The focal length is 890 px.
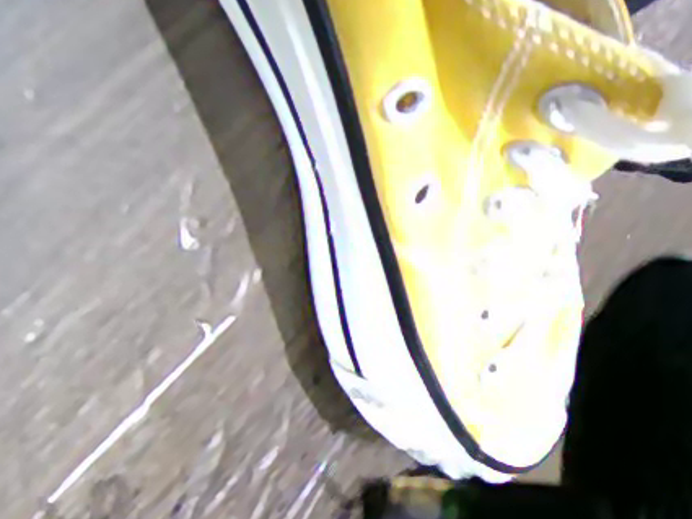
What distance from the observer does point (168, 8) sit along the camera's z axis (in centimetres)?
17.9

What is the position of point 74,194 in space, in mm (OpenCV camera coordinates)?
(-45, -10, 174)

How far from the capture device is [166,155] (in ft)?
0.62

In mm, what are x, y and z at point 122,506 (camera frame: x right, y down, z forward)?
(-48, 56, 209)

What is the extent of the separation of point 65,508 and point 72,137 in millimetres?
76

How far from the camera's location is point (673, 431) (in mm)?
77

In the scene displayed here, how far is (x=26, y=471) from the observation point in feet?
0.60

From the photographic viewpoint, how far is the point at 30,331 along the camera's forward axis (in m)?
0.17

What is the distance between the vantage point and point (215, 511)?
0.24 m

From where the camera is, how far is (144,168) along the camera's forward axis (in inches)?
7.31

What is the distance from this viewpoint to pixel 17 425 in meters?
0.18

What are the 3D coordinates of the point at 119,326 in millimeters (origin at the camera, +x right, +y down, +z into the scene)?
(-43, 14, 192)

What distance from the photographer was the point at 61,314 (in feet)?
0.59
